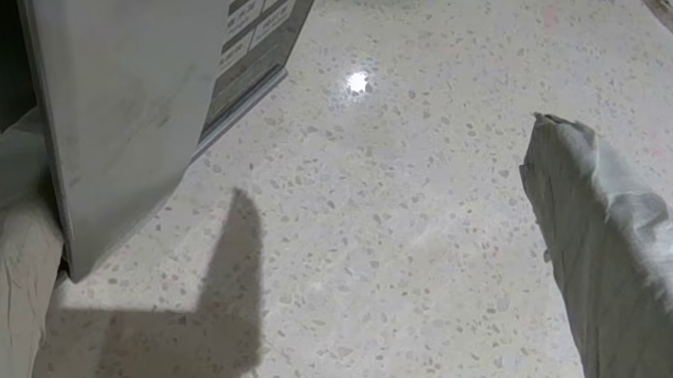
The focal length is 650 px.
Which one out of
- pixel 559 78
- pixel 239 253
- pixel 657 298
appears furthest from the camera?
pixel 559 78

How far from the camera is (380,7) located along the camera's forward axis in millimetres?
348

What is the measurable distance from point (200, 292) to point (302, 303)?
43mm

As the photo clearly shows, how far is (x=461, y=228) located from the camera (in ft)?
1.030

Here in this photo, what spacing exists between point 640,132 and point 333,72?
0.577 feet

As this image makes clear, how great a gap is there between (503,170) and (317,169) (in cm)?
9.9

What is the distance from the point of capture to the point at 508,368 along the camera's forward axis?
294 millimetres

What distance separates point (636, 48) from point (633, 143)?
6.4 cm

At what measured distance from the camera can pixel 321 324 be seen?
0.270 metres

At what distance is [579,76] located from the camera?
1.237ft

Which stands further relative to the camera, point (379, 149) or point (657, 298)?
point (379, 149)

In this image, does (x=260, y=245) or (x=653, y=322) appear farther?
(x=260, y=245)

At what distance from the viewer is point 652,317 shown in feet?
0.301

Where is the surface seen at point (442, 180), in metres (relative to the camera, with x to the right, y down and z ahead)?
(0.049, -0.005, 0.321)

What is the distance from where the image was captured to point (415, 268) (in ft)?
0.974

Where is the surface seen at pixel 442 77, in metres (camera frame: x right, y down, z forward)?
(0.053, -0.058, 0.345)

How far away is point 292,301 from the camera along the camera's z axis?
0.269 metres

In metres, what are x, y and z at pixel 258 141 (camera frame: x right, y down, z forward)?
(-0.036, -0.022, 0.292)

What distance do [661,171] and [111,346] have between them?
29.7 cm

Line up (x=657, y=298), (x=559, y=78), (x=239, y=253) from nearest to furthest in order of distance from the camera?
(x=657, y=298) < (x=239, y=253) < (x=559, y=78)

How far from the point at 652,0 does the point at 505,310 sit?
0.764 feet

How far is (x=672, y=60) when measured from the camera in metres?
0.402

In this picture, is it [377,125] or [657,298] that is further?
[377,125]
